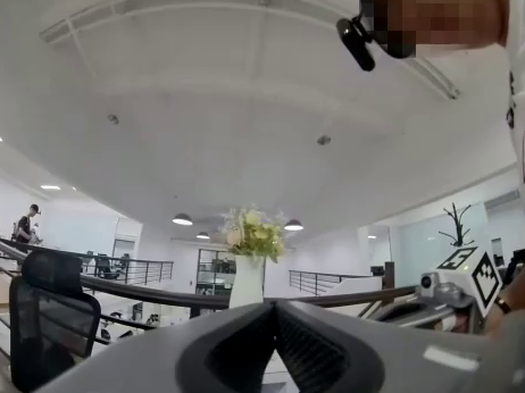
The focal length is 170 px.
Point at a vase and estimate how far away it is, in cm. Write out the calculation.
Location: (247, 277)
Edge pixels: (233, 282), (264, 284)
Apparent size = sqrt((264 - 233)^2 + (284 - 282)^2) = 31 px
True size: about 7.9 cm
Depth = focal length * true size / apparent size = 170 * 7.9 / 31 = 43.3 cm
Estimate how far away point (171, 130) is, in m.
2.719
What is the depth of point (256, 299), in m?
0.403
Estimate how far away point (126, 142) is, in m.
2.747
